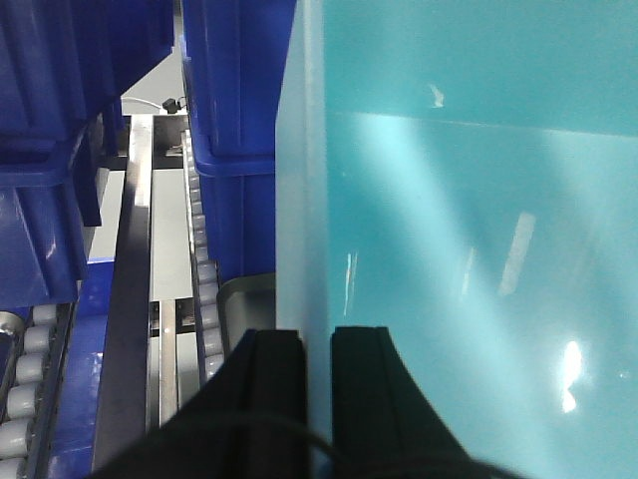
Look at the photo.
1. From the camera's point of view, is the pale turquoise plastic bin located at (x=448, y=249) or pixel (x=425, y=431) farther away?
the pale turquoise plastic bin located at (x=448, y=249)
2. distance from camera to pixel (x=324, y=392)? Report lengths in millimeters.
90 mm
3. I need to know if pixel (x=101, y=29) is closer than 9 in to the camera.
no
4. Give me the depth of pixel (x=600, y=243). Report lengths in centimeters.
22.3 cm
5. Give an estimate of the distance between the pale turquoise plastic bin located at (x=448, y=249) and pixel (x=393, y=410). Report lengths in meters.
0.149 m
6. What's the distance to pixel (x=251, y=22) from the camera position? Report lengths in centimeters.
39.7 cm
